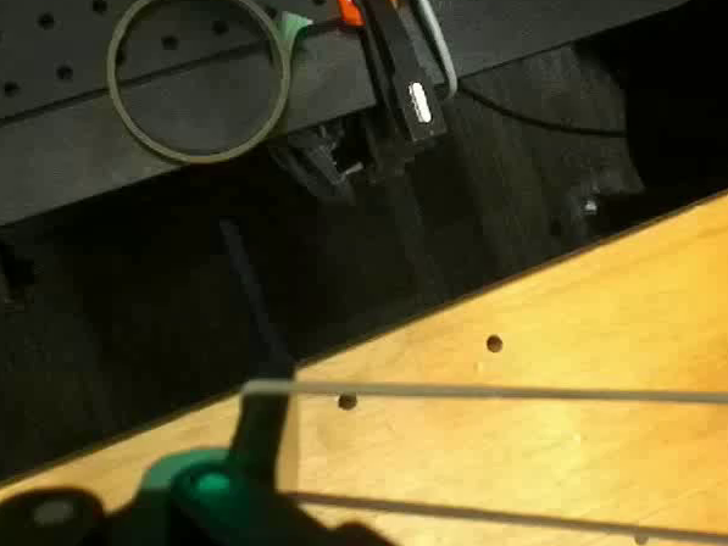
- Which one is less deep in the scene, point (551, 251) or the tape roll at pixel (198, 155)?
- That would be the tape roll at pixel (198, 155).
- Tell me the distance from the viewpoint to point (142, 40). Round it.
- Point (142, 40) sits about 43 centimeters away.
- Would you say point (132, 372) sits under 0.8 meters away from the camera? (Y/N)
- N
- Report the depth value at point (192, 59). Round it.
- 44 centimeters or so.
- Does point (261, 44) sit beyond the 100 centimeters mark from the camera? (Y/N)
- N
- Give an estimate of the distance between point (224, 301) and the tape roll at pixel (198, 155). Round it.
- About 103 centimeters, straight-line.
